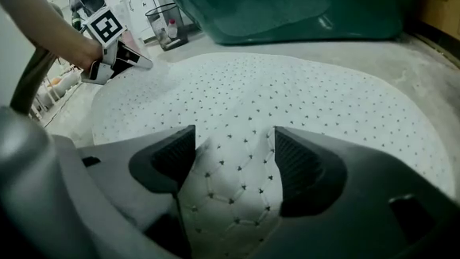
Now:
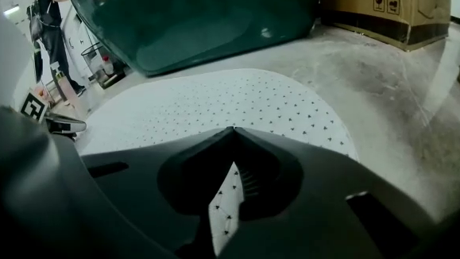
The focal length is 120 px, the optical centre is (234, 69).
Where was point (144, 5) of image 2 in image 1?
out of view
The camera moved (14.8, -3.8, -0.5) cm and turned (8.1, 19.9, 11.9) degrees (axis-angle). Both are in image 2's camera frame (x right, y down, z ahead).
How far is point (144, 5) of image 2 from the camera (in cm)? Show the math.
In image 1: out of view, so can't triangulate
Depth ≈ 27.0 cm
